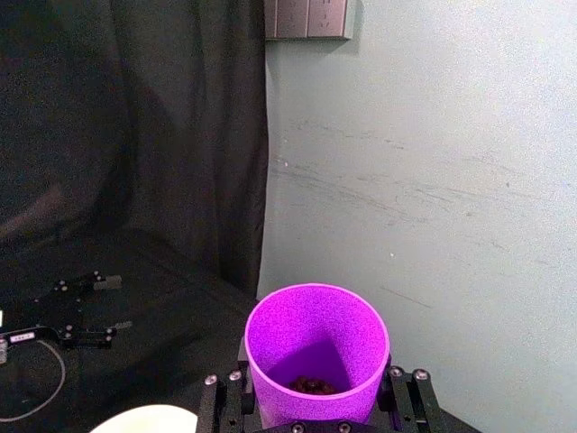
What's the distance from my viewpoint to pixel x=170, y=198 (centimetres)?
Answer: ~91.9 cm
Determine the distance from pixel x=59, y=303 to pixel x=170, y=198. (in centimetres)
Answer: ~51.7 cm
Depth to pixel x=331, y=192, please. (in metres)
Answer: ~0.853 m
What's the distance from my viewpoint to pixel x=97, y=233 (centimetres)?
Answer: ~85.6 cm
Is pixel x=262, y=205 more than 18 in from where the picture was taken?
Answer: yep
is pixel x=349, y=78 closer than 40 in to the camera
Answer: yep
